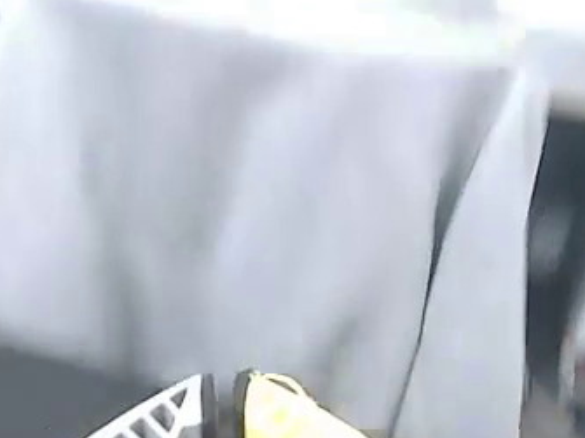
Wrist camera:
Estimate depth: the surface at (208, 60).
Estimated at 59.5 cm.
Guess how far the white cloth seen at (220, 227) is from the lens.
Approximately 65.0 cm.
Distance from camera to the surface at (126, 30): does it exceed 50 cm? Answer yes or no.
Yes.
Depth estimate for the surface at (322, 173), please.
It's about 62.4 cm away.
